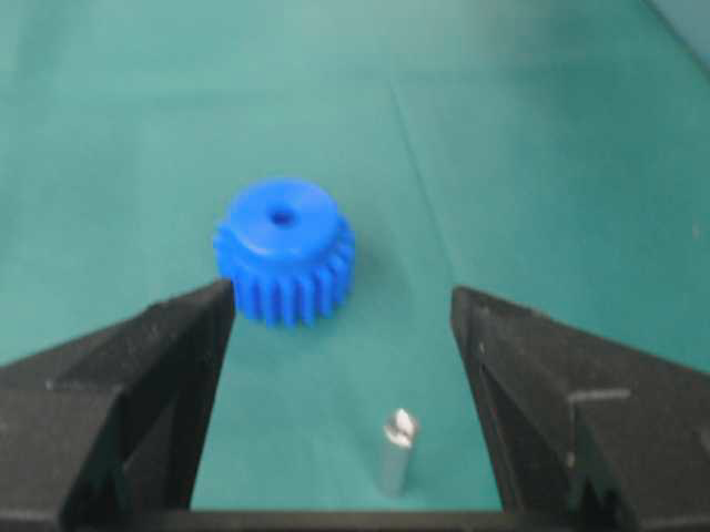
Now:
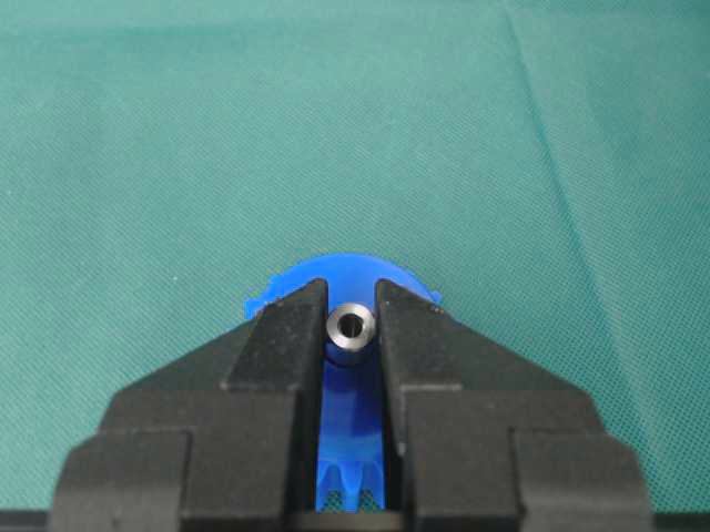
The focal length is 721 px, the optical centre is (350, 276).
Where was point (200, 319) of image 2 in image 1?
[200, 239]
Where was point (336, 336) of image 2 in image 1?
moved
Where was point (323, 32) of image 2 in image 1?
[273, 92]
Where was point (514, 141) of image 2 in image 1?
[390, 146]
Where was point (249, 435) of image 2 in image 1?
on the gripper
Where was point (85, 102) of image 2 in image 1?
[126, 131]
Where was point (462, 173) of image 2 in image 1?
[358, 163]
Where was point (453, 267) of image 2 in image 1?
[351, 210]
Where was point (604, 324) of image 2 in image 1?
[439, 235]
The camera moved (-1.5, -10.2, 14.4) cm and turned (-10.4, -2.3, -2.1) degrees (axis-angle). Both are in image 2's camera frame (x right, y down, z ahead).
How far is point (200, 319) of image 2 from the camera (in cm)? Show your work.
Match in image 1: (200, 239)
Lens distortion: small
With the camera's turn undone = (200, 239) rotated by (10.4, 2.3, 2.1) degrees = (230, 101)
Disparity in y = 101 - 319 = -218 px
Pixels from centre = 101 - 276 = -175 px
Depth = (focal length * move down - pixels from centre * move ahead) / disparity = (721 * (-10.2) - (-175) * 14.4) / (-218) = (-7354.2 - (-2520)) / (-218) = -4834.2 / (-218) = 22.2 cm
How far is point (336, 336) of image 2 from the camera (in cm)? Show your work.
Match in image 1: it moved, so can't triangulate
Estimated depth: about 15.1 cm
